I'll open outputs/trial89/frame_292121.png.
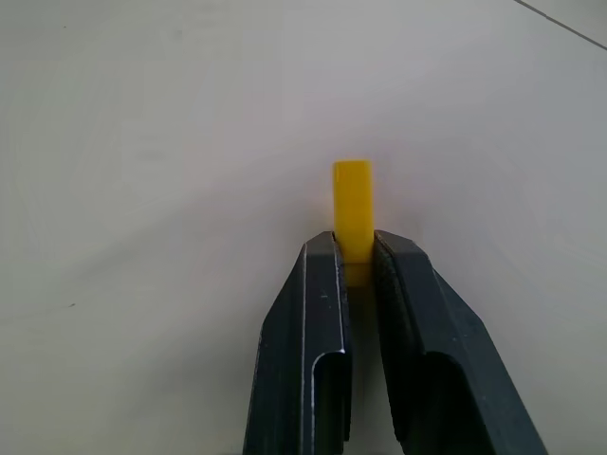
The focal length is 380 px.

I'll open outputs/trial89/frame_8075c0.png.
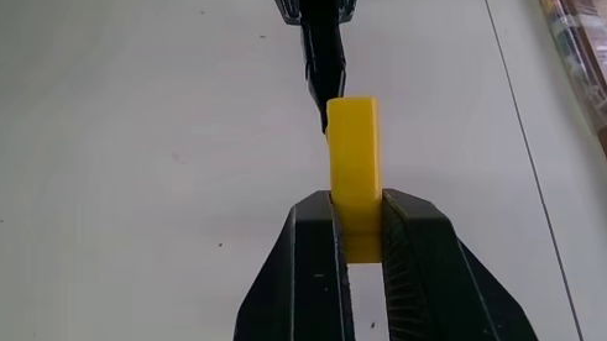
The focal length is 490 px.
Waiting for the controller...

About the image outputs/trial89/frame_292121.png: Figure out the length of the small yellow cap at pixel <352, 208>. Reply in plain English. About 0.030 meters, I think.
